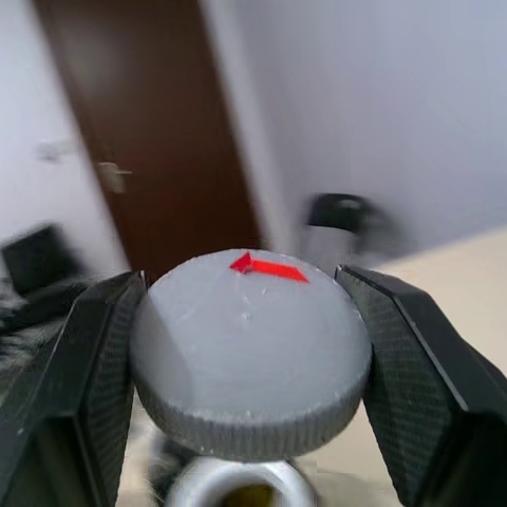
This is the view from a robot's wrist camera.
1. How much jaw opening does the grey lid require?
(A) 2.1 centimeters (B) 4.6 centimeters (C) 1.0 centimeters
B
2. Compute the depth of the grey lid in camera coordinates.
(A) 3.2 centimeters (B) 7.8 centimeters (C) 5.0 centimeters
B
